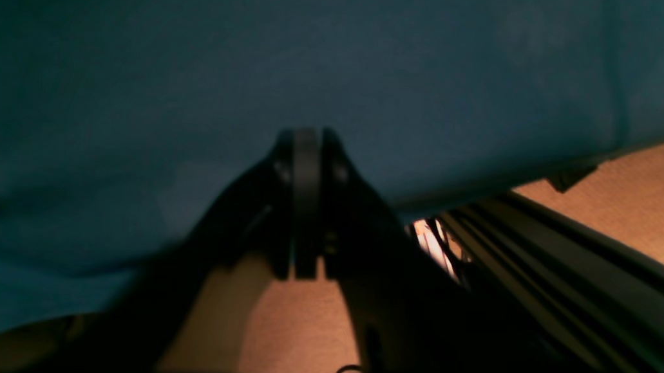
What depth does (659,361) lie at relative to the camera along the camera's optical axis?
0.525ft

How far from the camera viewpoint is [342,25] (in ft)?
0.522

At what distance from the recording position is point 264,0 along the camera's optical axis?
158mm

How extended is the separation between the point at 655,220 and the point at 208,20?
1137 mm

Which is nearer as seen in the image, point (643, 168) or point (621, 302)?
point (621, 302)

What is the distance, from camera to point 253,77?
165 millimetres

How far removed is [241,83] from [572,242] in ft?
0.757

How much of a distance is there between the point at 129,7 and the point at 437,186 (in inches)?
6.78

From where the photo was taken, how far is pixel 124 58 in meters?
0.166

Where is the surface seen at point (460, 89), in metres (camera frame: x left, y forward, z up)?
(-0.058, 0.163, 0.044)

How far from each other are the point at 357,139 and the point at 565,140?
0.093 metres

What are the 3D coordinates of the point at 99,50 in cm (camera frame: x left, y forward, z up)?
(11.6, 16.6, 6.8)

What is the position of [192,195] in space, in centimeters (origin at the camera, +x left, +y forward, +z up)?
(7.3, 17.9, -0.4)

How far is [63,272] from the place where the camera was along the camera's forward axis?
0.616ft

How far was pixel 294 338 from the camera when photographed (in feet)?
3.409

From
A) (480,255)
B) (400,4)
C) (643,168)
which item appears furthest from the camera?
(643,168)

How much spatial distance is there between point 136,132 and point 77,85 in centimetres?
3.9

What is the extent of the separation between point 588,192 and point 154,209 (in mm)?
1014

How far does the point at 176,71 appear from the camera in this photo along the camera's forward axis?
0.545ft

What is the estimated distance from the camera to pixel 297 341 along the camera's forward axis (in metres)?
1.041

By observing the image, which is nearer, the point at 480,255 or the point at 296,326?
the point at 480,255

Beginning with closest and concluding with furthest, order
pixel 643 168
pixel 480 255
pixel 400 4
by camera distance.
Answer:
pixel 400 4, pixel 480 255, pixel 643 168
